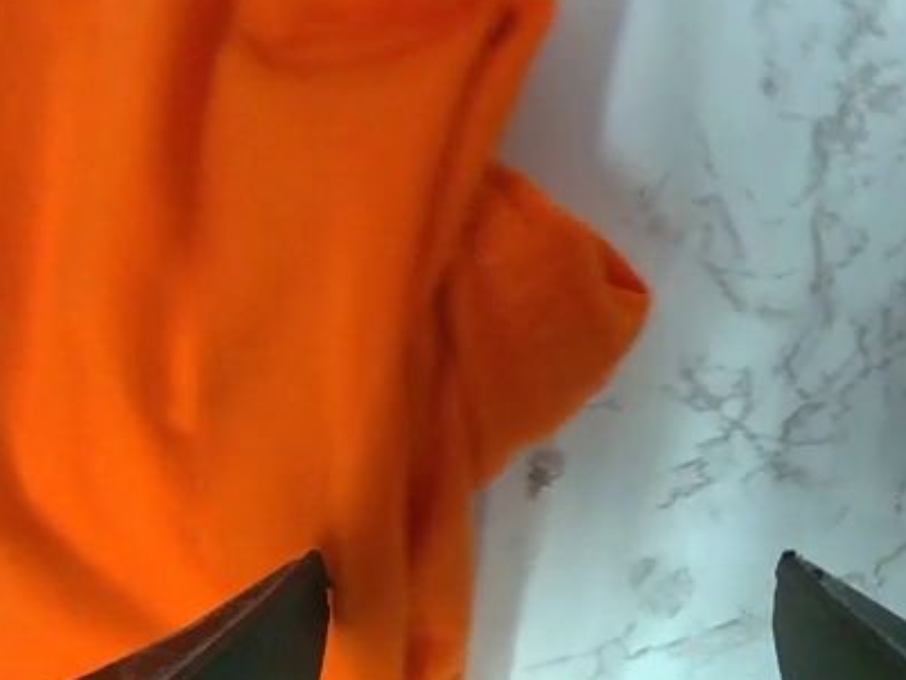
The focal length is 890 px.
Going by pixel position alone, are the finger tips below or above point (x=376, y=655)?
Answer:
In the picture, the finger tips are above point (x=376, y=655).
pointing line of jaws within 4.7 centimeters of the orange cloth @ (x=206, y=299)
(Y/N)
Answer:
N
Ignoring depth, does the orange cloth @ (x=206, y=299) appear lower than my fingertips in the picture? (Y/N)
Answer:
N.
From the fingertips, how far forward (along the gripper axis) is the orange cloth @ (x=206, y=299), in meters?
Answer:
0.033 meters more.
